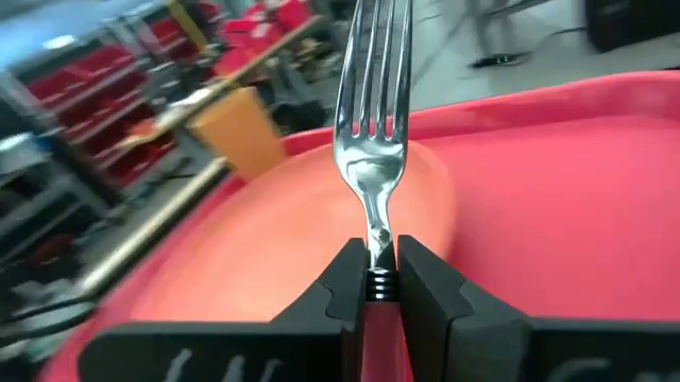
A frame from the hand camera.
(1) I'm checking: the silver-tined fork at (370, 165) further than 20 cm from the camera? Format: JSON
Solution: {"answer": false}
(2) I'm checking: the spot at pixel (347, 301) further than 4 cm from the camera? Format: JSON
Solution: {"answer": true}
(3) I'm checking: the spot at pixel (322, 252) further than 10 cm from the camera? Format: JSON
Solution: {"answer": true}
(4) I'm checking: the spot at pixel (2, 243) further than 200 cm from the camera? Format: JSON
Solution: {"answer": true}
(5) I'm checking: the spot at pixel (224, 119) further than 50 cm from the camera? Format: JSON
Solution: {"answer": false}
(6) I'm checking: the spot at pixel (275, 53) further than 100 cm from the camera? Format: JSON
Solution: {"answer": true}
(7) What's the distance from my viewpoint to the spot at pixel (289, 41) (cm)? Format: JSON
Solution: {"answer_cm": 269}
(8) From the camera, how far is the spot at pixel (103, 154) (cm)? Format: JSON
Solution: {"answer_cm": 346}
